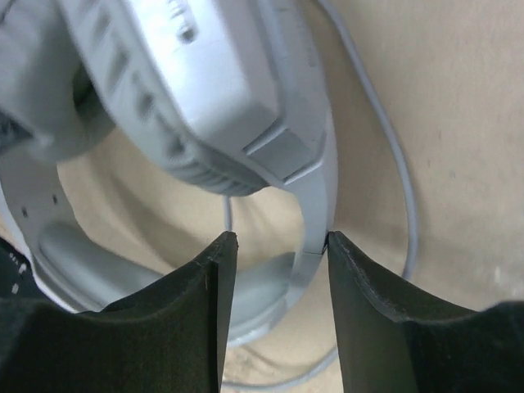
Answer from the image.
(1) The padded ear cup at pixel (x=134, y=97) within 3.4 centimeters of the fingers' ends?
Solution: No
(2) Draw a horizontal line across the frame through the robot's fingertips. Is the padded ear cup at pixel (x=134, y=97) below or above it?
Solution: Above
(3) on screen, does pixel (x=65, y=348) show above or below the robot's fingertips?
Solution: Below
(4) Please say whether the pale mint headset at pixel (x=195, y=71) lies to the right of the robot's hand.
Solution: No
